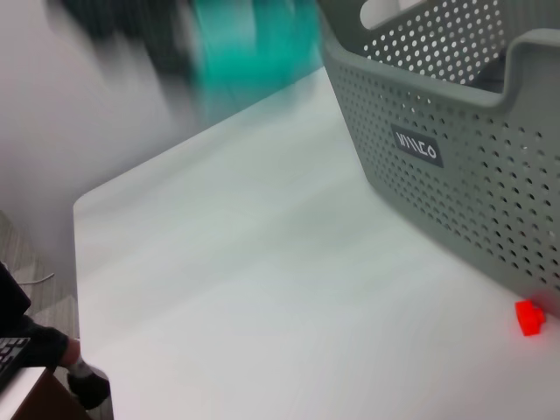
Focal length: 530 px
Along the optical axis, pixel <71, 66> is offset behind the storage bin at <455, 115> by forty-seven centimetres.
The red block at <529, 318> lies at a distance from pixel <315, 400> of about fifteen centimetres.
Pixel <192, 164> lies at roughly seventy-five centimetres from the camera.
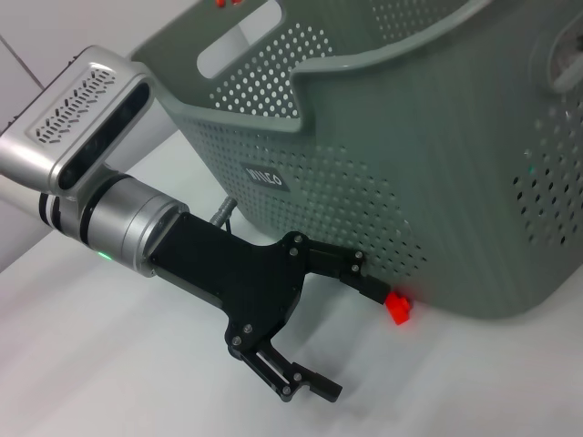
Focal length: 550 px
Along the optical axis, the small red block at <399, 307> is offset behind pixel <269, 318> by five centimetres.
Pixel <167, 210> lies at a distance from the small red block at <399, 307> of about seventeen centimetres.
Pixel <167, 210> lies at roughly thirty-five centimetres from the camera.
